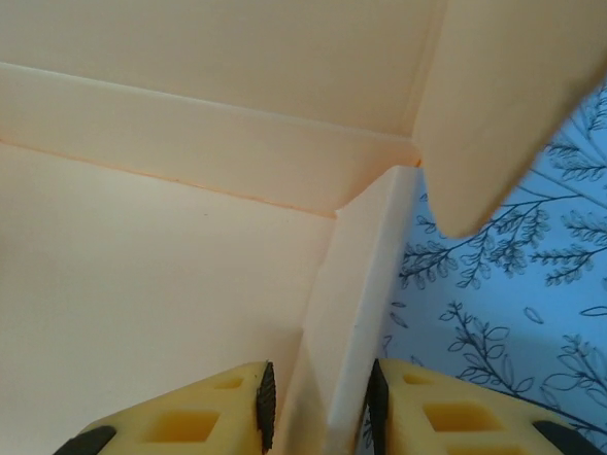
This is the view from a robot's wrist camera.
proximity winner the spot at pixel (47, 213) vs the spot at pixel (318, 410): The spot at pixel (318, 410).
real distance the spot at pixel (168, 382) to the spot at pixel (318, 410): 5.3 centimetres.
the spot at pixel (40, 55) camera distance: 9.8 centimetres.
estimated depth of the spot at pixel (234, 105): 9.5 centimetres.
